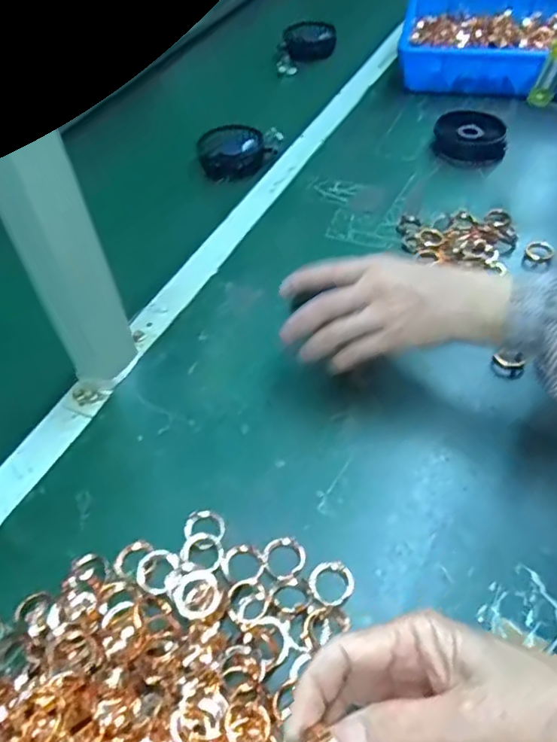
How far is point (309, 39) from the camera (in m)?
0.963
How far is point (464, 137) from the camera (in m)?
0.691
